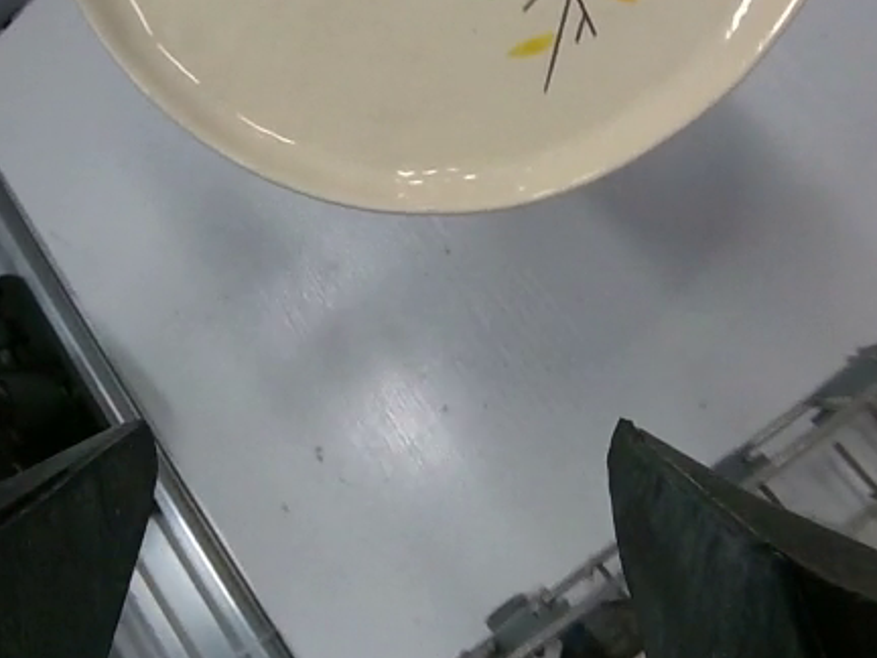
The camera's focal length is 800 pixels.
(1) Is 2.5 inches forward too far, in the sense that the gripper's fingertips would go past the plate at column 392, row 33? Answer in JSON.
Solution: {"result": false}
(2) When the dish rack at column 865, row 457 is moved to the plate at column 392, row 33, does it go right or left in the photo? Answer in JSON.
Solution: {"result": "left"}
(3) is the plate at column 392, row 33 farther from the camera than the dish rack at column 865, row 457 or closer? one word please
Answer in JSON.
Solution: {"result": "closer"}
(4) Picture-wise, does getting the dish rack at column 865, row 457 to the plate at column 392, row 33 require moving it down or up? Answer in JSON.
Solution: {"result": "up"}
